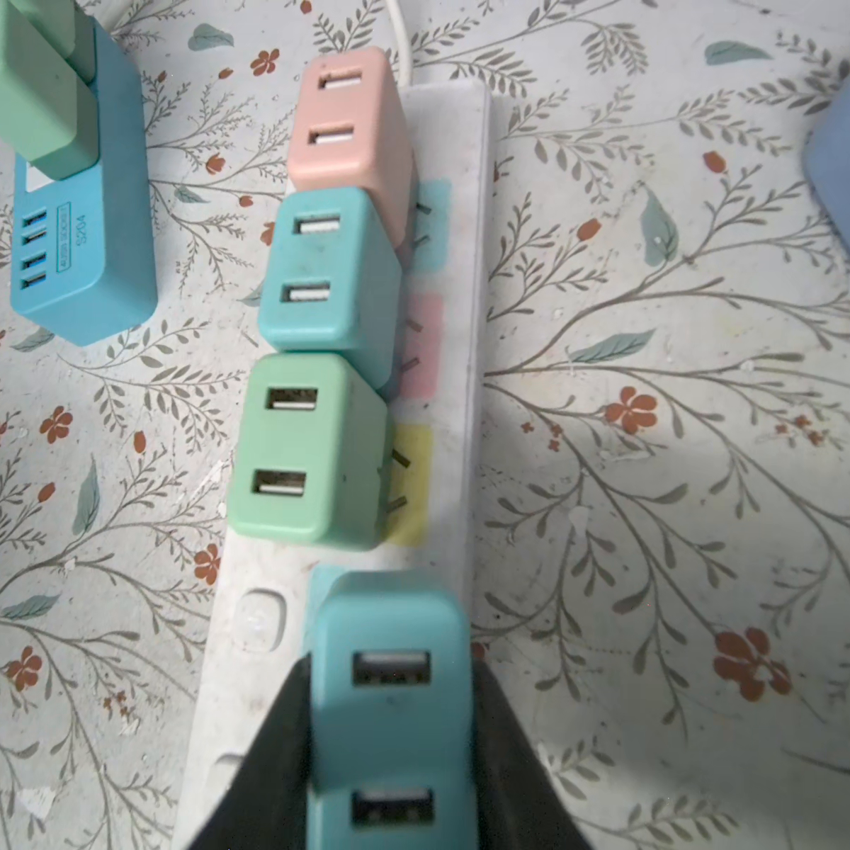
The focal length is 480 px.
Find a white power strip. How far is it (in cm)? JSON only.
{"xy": [463, 220], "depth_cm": 16.2}
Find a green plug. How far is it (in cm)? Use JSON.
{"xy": [306, 448], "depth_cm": 10.5}
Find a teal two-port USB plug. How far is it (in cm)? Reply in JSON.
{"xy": [391, 707], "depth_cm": 7.4}
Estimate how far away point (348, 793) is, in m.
0.072
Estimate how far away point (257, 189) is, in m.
0.229
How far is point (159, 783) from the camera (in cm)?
16.8
